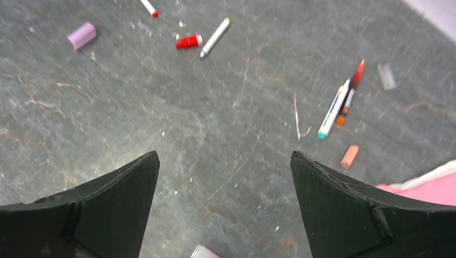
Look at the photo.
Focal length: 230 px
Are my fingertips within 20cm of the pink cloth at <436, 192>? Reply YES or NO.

NO

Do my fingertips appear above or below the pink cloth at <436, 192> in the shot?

Above

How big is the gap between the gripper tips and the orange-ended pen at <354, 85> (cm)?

Around 28.8cm

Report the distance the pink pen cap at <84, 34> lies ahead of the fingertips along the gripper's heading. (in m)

Around 0.237m

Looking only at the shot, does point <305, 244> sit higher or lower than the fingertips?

Lower

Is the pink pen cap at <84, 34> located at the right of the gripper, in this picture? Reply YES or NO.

NO

